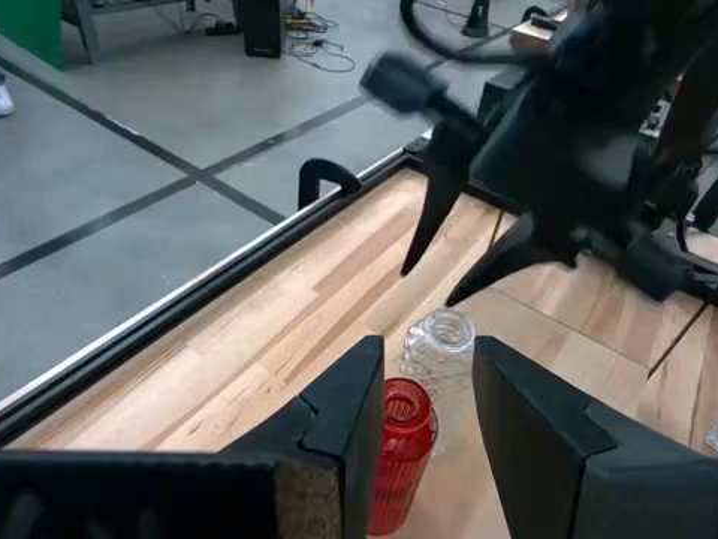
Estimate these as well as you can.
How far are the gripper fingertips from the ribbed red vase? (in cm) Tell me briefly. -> Looks like 17.7 cm.
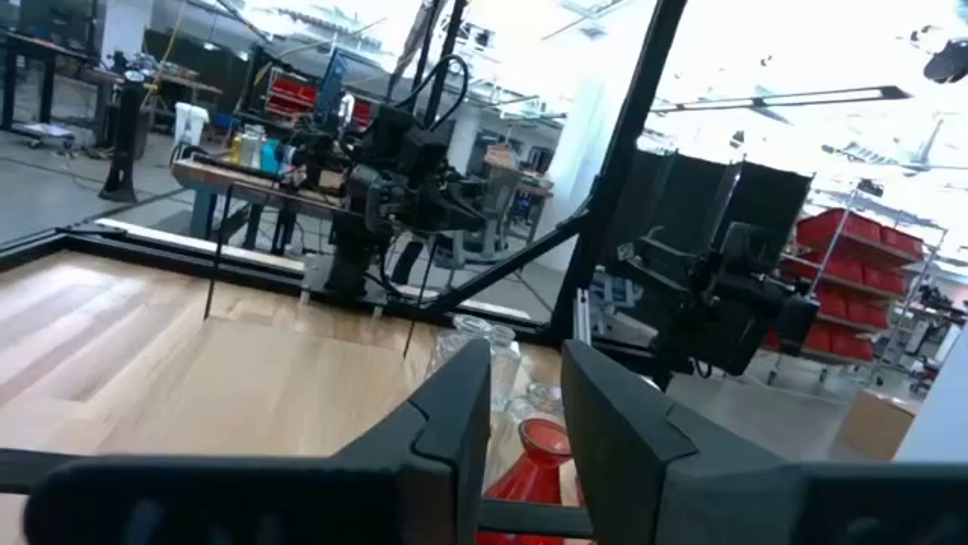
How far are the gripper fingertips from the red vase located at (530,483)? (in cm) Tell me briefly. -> Looks like 24.7 cm.
